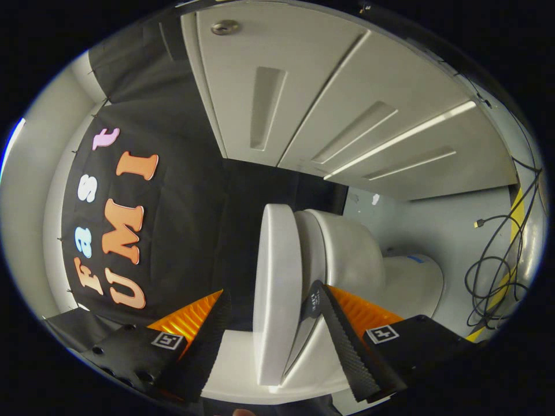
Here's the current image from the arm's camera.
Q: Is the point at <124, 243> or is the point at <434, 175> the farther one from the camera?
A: Farther: the point at <124, 243>
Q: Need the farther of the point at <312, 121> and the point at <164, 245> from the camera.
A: Probably the point at <164, 245>.
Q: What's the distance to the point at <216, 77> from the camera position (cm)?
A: I'd say 14.9 cm.
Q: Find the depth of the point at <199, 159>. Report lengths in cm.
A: 94.8 cm.
